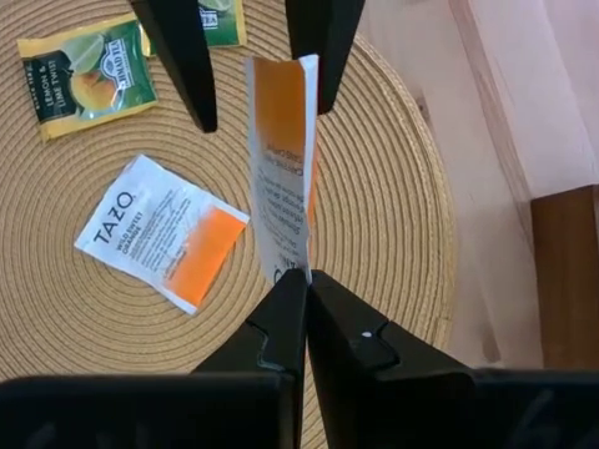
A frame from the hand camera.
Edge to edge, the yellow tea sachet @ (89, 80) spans 73 mm.
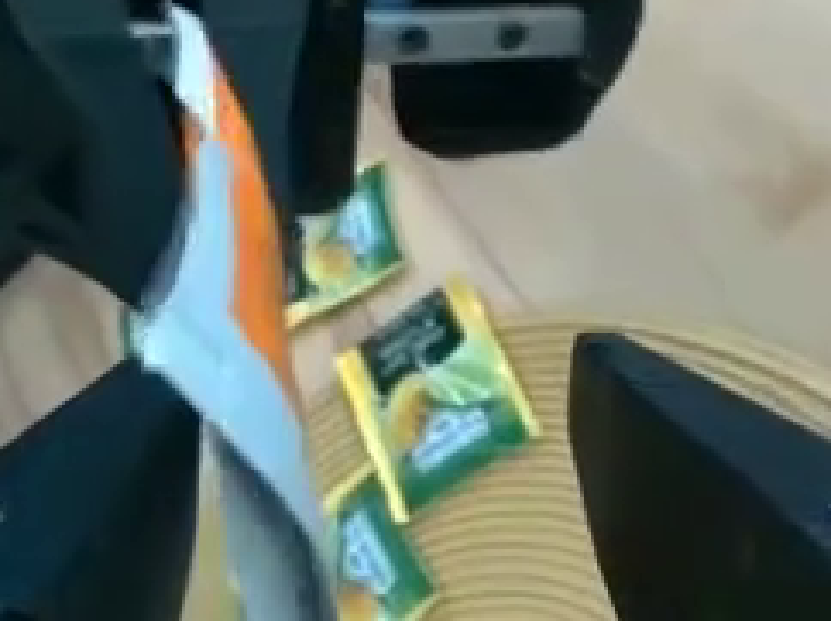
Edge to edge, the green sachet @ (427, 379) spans 64 mm.
